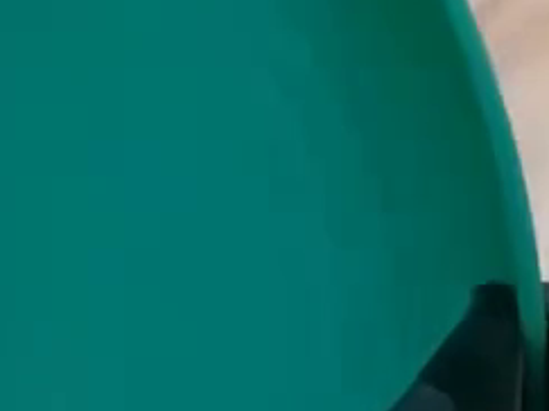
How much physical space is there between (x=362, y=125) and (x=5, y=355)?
0.289 ft

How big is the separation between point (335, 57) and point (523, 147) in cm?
15.6

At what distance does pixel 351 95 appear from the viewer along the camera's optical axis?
0.123m

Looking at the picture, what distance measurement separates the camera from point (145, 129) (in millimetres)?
144

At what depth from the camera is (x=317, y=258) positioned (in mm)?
130

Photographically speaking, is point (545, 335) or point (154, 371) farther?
point (154, 371)

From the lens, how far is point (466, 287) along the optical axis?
0.112 metres

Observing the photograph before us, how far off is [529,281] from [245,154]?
0.062m

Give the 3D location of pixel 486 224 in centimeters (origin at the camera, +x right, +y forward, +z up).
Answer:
(3.2, 10.8, -0.3)

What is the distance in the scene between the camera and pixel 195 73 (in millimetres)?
138

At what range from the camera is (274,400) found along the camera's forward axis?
0.136 metres

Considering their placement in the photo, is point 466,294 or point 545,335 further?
point 466,294

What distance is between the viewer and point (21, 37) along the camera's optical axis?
0.502 feet

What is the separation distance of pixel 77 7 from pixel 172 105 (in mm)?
26

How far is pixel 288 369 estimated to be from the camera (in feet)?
0.441

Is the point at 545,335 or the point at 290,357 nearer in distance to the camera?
the point at 545,335

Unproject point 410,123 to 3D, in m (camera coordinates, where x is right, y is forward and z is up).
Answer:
(0.022, 0.116, 0.013)

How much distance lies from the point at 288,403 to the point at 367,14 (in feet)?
0.229

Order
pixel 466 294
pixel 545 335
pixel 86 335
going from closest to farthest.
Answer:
pixel 545 335 < pixel 466 294 < pixel 86 335

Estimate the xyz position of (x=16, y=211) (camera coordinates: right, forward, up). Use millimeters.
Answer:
(-48, 158, -1)

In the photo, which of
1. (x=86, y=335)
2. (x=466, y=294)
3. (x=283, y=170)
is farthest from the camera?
(x=86, y=335)

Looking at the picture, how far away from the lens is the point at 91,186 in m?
0.150

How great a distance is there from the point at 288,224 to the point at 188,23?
0.040 meters
